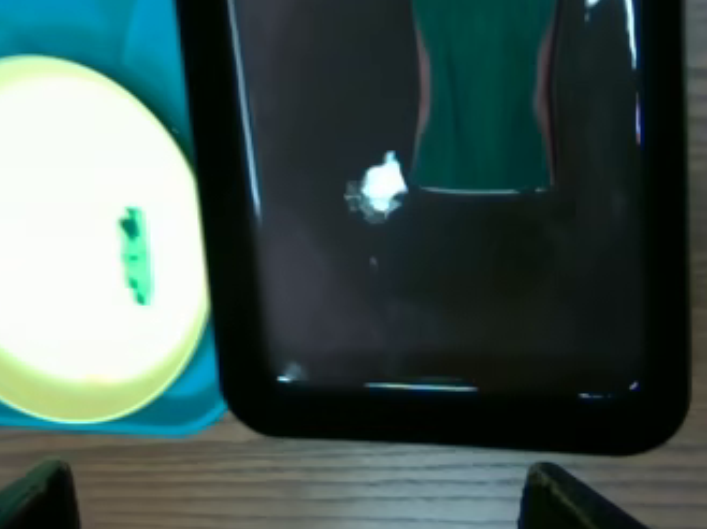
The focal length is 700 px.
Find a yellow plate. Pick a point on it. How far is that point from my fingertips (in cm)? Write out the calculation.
Where the fingertips would meet: at (293, 498), depth ≈ 9.5 cm
Yellow plate: at (46, 194), depth ≈ 36.3 cm
Ahead = object depth - fingertip depth = 36.3 - 9.5 = 26.8 cm
Right of the fingertips ≈ -12.9 cm
Down from the fingertips ≈ -6.0 cm
Total distance = sqrt(ahead^2 + right^2 + down^2) = sqrt(26.8^2 + (-12.9)^2 + (-6.0)^2) = 30.3 cm
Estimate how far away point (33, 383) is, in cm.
37.9
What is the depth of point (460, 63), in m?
0.280
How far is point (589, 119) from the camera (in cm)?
27.7
